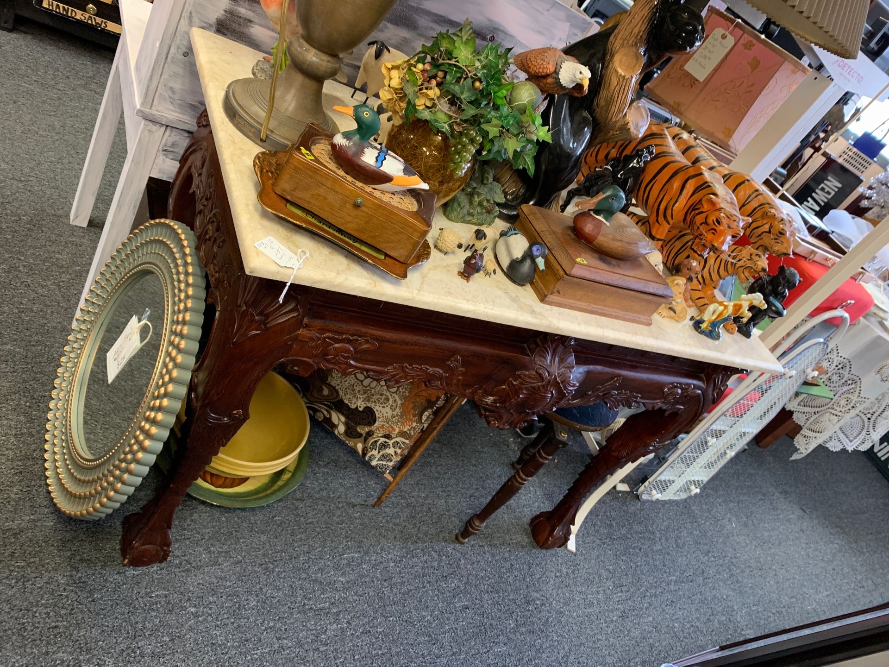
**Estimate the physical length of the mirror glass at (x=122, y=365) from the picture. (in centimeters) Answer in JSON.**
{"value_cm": 39.2}

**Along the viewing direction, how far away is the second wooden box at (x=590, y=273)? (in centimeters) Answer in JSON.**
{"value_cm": 142.4}

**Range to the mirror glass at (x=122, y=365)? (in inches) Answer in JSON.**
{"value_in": 59.1}

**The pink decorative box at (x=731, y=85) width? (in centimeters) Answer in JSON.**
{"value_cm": 42.7}

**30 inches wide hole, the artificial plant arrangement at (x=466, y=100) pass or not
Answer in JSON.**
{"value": true}

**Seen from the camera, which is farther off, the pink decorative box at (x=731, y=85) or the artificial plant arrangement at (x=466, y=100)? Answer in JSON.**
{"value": "pink decorative box"}

